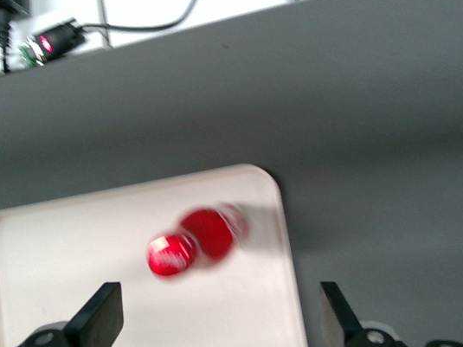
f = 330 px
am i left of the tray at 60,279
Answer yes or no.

no

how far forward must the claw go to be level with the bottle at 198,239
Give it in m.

0.117

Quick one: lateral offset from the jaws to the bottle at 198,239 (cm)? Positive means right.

-2.3

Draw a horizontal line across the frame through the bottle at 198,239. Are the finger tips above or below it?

below

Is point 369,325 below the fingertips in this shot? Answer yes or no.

yes

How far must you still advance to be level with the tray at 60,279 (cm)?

22.9

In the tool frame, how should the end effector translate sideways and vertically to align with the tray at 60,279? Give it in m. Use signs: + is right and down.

(-0.204, 0.102)

